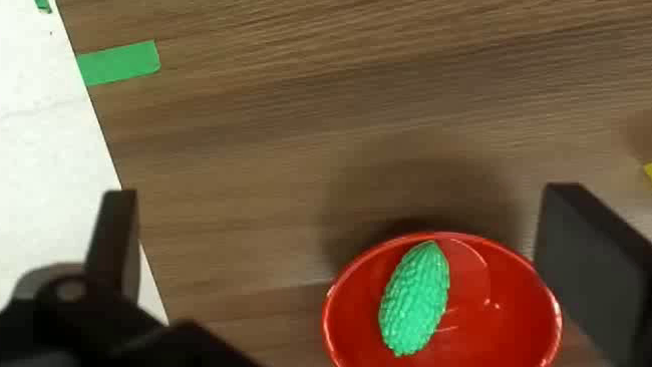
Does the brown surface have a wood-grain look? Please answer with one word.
Yes
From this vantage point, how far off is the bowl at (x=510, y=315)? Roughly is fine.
59 cm.
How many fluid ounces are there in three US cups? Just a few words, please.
24 fluid ounces
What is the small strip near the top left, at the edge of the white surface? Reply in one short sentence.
It is a piece of green tape.
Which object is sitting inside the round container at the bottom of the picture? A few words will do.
A bumpy green toy vegetable
